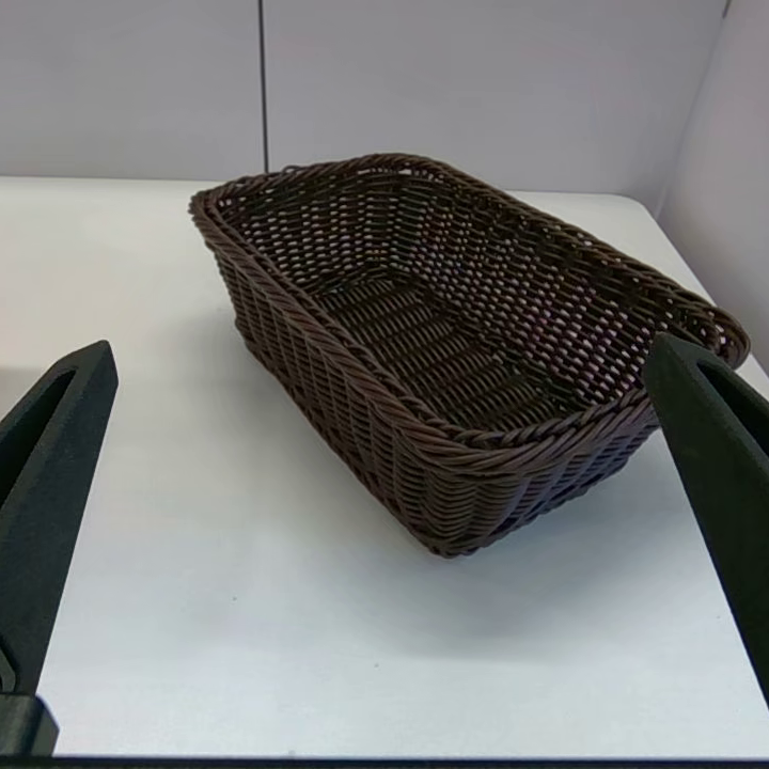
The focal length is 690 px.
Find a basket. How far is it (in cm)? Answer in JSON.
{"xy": [449, 322], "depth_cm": 47.0}
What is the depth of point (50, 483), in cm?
9.2
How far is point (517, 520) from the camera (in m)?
0.33
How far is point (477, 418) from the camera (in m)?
0.40
